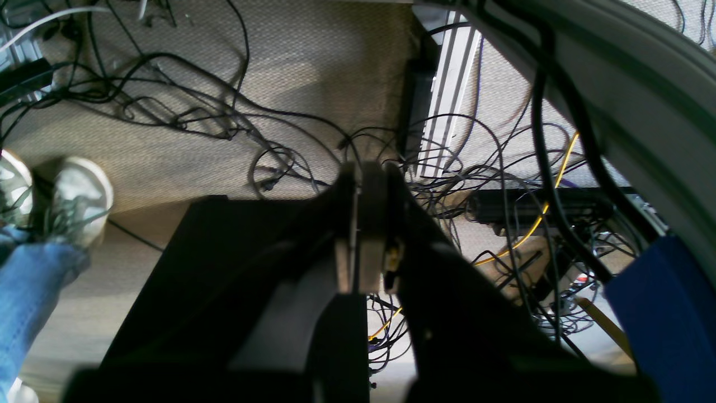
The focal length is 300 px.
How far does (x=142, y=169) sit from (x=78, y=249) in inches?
9.61

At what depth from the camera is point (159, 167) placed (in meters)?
0.722

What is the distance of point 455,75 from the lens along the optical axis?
1.883ft

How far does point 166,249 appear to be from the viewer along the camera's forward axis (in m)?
0.629

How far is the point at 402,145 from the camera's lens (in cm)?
67.3

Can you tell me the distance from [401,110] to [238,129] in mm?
347

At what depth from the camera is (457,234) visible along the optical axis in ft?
2.976

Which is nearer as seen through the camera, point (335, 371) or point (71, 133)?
point (335, 371)

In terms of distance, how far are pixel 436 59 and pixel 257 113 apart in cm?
36.7

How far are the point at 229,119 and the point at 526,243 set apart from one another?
34.46 inches

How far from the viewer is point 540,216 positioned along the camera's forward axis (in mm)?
825

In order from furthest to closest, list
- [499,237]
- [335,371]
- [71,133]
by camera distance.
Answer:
[499,237] → [71,133] → [335,371]

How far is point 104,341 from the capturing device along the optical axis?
1.193 meters

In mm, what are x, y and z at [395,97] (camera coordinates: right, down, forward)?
(61, -211, 597)

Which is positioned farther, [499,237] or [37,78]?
[499,237]

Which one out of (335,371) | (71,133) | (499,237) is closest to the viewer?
(335,371)

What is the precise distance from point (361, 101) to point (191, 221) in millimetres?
472

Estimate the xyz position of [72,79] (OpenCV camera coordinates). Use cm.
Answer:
(-56.3, -24.1, 57.6)

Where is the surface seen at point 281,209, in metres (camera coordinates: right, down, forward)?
(-0.202, 0.012, 0.740)

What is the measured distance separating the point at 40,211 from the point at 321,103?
70.6cm

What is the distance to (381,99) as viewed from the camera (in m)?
0.603

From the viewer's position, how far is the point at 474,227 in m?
0.884
